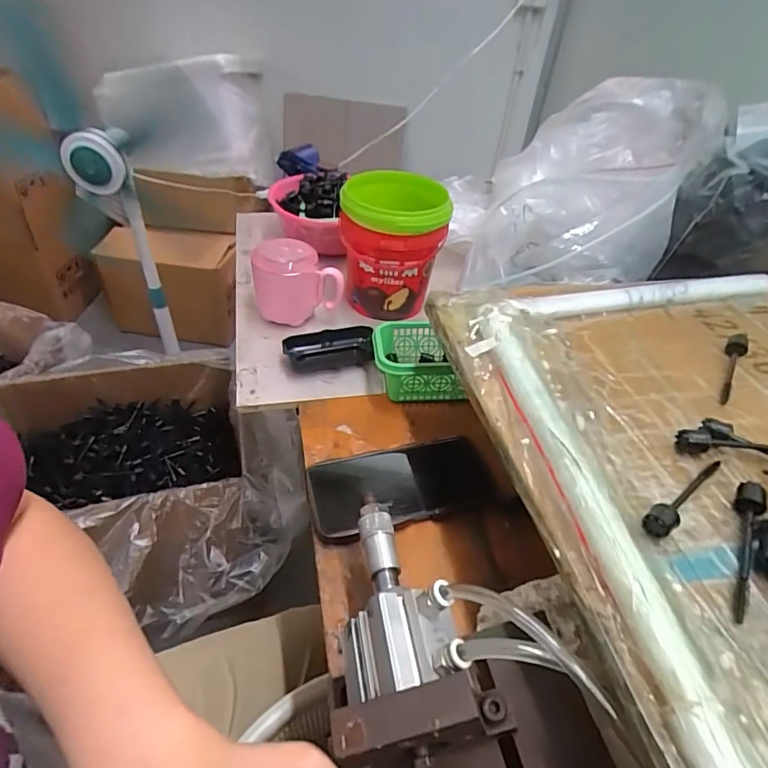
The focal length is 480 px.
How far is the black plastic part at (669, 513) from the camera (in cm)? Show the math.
Endpoints: (646, 534), (721, 463)
Actual size ≈ 6.1 cm
Size in pixels = √((721 − 646)² + (534 − 463)²) = 103 px
Depth = focal length × actual size ÷ size in pixels = 480 × 6.1 ÷ 103 = 28.4 cm
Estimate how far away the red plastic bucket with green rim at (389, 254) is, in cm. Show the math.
Endpoints: (393, 170), (393, 321)
Actual size ≈ 19.8 cm
Size in pixels = 321 − 170 = 151 px
Depth = focal length × actual size ÷ size in pixels = 480 × 19.8 ÷ 151 = 62.9 cm
